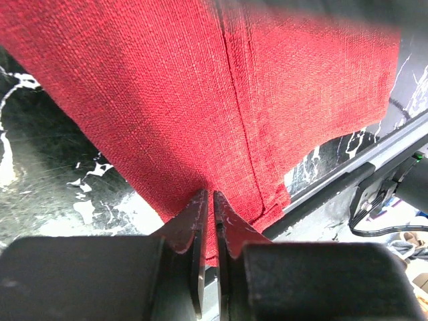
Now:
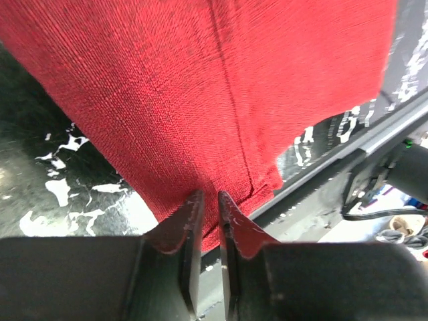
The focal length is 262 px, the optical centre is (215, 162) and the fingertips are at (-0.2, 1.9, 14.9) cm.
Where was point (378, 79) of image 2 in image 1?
[384, 103]
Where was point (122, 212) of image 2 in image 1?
[139, 228]
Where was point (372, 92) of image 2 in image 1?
[378, 115]
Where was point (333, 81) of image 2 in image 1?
[340, 105]
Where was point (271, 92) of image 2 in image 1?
[280, 117]
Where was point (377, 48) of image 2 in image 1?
[383, 75]
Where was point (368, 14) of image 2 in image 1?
[374, 44]
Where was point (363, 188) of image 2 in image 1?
[371, 201]
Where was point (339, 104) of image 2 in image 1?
[345, 126]
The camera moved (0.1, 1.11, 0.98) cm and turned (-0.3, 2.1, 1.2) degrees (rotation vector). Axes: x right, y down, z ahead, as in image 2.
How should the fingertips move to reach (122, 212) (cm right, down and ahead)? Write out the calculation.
Same point in image 1: (139, 228)
Lens distortion: small
Without the rotation = (139, 228) rotated by (0.3, -2.1, -1.2) degrees = (130, 229)
Disparity in y = 229 - 212 = 17 px
Pixels from centre = 229 - 162 = 67 px
Depth = (focal length * move down - pixels from centre * move ahead) / disparity = (262 * 1.11 - 67 * 0.98) / 17 = (290.82 - 65.66) / 17 = 225.16 / 17 = 13.2 cm
Right of the camera = (x - centre x) * depth / focal length = (122 - 215) * 13.2 / 262 = -4.7 cm
Down from the camera = (y - centre y) * depth / focal length = (212 - 162) * 13.2 / 262 = 2.5 cm
Offset = (right, down, depth) - fingertips = (-4.7, 2.5, 13.2) - (-0.2, 1.9, 14.9) = (-4.5, 0.6, -1.7) cm
Is that point where the fingertips would close? maybe
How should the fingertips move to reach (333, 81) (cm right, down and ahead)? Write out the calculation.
Same point in image 1: (340, 105)
Lens distortion: small
Without the rotation = (340, 105) rotated by (0.3, -2.1, -1.2) degrees = (327, 102)
Disparity in y = 102 - 81 = 21 px
Pixels from centre = 102 - 162 = -60 px
Depth = (focal length * move down - pixels from centre * move ahead) / disparity = (262 * 1.11 - (-60) * 0.98) / 21 = (290.82 - (-58.8)) / 21 = 349.62 / 21 = 16.6 cm
Right of the camera ≈ 7.7 cm
Down from the camera ≈ -5.2 cm
Offset = (right, down, depth) - fingertips = (7.7, -5.2, 16.6) - (-0.2, 1.9, 14.9) = (7.9, -7.1, 1.7) cm
Is that point where the fingertips would close? no
